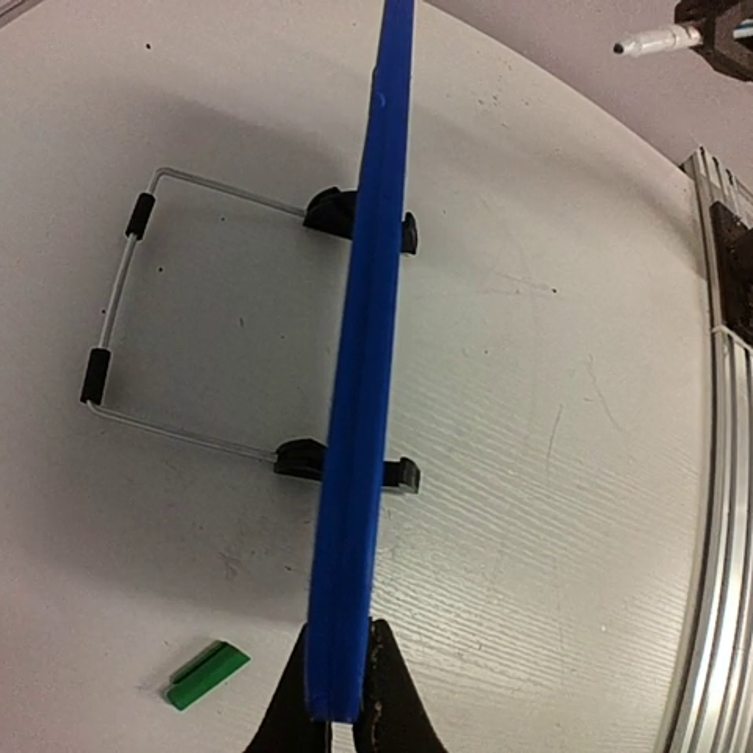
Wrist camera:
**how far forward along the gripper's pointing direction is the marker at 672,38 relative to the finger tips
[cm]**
roughly 11.6 cm

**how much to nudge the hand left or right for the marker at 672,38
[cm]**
11.4 cm right

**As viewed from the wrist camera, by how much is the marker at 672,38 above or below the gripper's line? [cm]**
13.2 cm up

